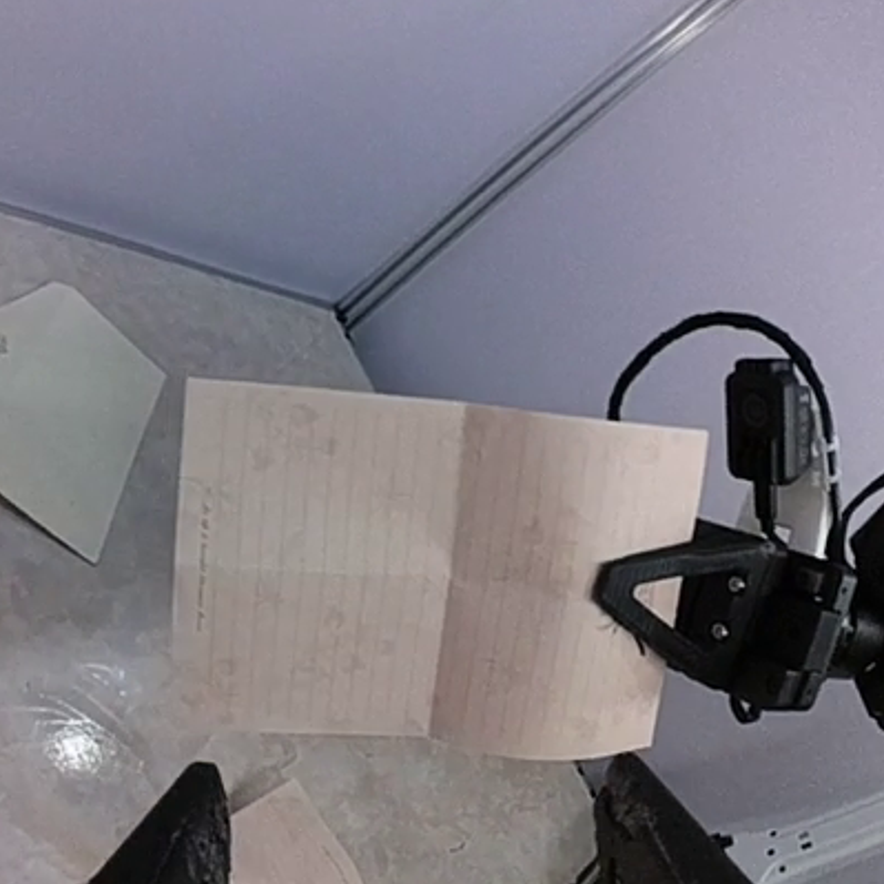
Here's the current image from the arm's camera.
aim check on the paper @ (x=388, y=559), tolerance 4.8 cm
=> No.
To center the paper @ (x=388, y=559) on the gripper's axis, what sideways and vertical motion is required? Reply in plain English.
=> To line the gripper up with the paper @ (x=388, y=559) in its own frame, it should move 6 mm to the left and 93 mm down.
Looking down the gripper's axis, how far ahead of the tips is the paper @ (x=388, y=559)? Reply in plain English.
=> The forward offset of the paper @ (x=388, y=559) from the gripper's fingertips along the gripper's pointing direction is 175 mm.
